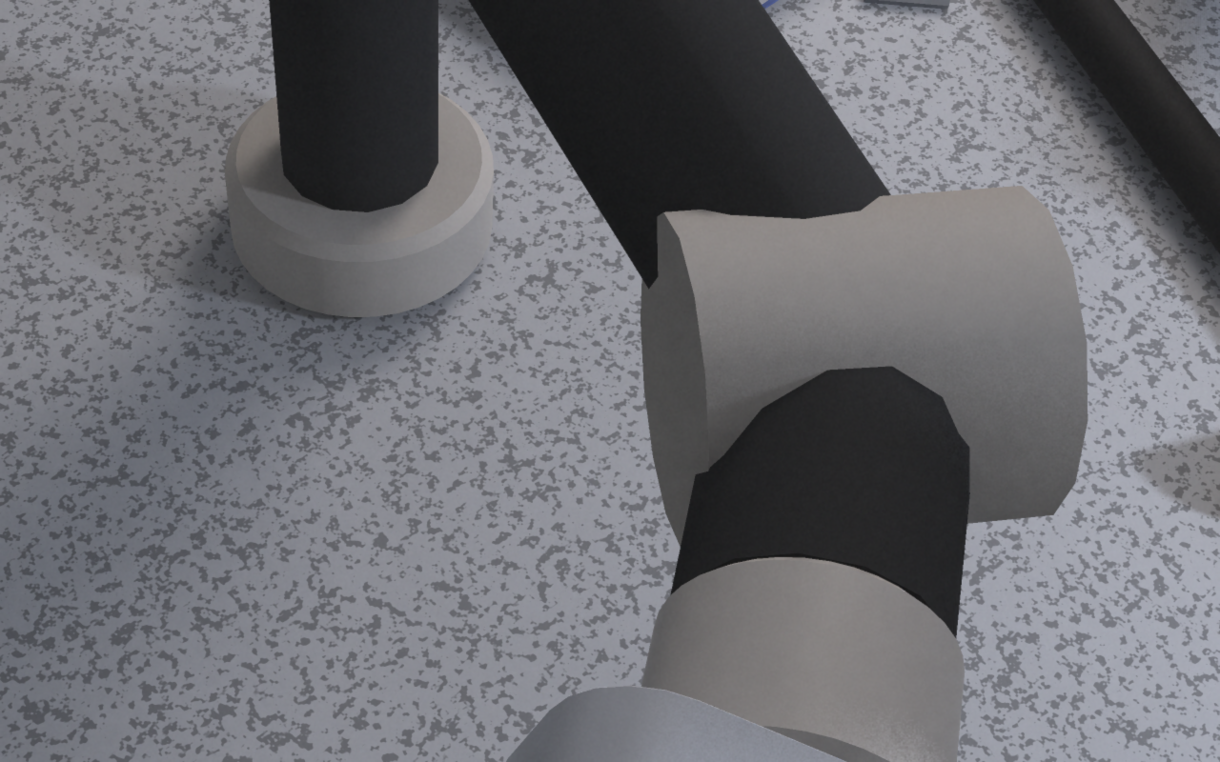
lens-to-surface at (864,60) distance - 81.6 cm.
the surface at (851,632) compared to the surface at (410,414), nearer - The surface at (851,632).
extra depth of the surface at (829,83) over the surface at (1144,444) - 10.6 cm.
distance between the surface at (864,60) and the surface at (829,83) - 2.0 cm.
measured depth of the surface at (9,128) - 76.3 cm.
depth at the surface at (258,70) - 79.1 cm.
